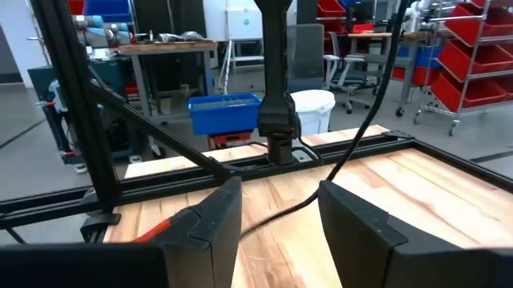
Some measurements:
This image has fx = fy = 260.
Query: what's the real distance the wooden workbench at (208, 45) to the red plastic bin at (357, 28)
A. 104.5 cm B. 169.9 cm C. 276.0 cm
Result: C. 276.0 cm
